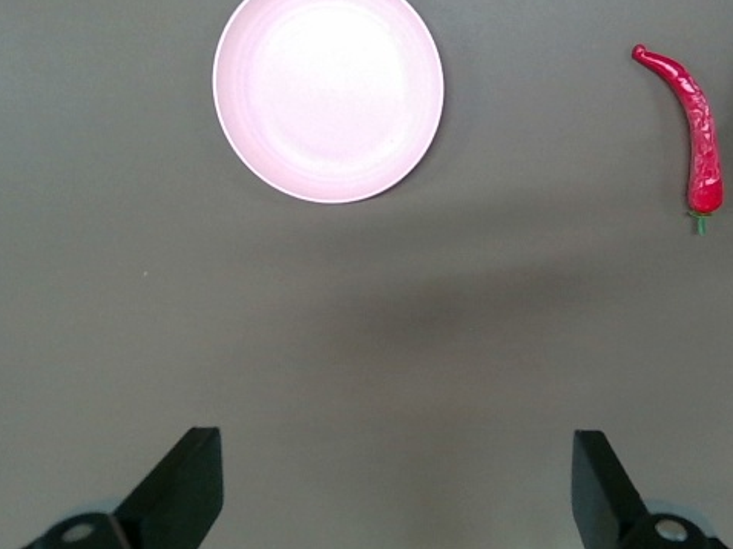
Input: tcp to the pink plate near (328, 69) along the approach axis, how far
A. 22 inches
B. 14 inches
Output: B
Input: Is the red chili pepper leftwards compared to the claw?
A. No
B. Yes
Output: A
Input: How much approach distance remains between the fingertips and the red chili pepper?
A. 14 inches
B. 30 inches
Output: A
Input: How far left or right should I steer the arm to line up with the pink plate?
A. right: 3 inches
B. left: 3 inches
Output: B
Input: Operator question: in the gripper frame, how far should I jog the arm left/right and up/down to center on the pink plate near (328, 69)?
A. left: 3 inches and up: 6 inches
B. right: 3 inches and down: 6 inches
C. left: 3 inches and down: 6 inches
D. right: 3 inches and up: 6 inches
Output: A
